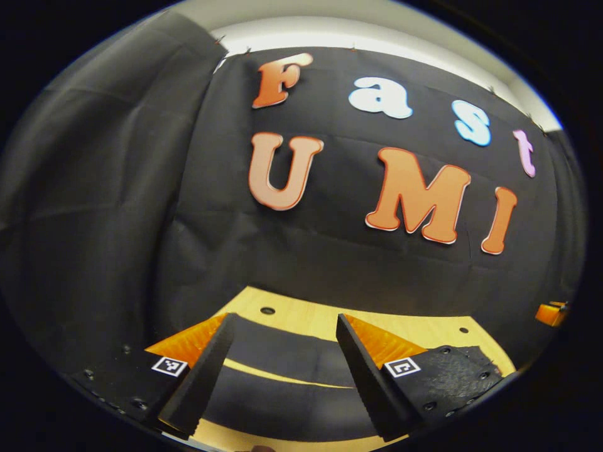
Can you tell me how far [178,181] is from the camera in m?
0.78

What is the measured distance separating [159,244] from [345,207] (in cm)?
82.9

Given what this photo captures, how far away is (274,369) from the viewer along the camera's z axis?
1.324 ft

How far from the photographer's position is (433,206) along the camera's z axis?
1.934 feet

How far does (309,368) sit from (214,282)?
26.01 inches

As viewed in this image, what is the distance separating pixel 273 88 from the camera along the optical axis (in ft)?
2.22

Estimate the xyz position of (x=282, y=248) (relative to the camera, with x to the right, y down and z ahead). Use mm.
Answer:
(-74, 102, 802)

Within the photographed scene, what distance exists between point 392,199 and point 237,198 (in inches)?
23.87

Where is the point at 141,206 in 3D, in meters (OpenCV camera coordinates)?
(-0.643, -0.097, 0.622)

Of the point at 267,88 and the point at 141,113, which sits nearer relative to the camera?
the point at 141,113

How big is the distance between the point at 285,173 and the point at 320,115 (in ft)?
0.96

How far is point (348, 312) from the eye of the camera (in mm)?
772

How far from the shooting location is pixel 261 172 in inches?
29.48

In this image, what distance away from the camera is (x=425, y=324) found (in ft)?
2.22

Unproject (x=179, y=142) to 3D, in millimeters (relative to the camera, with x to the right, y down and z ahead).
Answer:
(-548, -443, 720)

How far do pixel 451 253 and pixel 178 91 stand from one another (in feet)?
4.62

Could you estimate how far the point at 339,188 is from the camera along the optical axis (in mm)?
684

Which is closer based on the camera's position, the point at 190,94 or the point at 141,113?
the point at 141,113

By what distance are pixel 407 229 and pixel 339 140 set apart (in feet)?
1.39

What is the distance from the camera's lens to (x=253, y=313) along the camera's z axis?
680 millimetres
